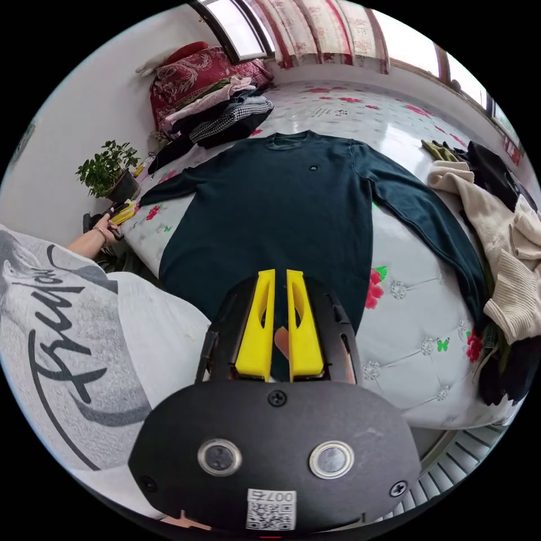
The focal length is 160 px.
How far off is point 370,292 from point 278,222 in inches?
10.24

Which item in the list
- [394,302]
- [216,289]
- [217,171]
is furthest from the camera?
[217,171]

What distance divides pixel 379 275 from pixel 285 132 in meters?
0.710

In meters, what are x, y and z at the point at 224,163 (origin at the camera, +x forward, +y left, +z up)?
(0.520, 0.188, 0.444)

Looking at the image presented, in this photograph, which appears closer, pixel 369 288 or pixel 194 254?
pixel 369 288

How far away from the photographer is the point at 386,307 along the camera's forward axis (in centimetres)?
25.6

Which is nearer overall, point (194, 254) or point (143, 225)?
point (194, 254)

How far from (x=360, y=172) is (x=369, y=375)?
499 millimetres

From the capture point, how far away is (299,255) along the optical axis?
0.332m

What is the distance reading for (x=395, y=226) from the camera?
0.297m

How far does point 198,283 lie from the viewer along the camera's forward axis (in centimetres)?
37.7

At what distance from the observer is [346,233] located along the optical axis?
1.041 feet

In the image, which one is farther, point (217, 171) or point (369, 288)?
point (217, 171)

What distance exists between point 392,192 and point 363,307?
12.74 inches

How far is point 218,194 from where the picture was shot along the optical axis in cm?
46.7

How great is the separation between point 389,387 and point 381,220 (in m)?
0.360

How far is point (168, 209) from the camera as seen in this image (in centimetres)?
55.8

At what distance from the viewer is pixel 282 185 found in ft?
1.352

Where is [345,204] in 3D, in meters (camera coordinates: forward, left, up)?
(0.340, -0.179, 0.174)

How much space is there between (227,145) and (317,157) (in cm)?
49.7

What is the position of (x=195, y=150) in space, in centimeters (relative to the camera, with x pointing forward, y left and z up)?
(72.1, 46.1, 76.2)

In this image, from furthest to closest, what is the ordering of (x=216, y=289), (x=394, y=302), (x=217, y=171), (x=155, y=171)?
(x=155, y=171) → (x=217, y=171) → (x=216, y=289) → (x=394, y=302)

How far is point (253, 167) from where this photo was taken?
0.476 metres
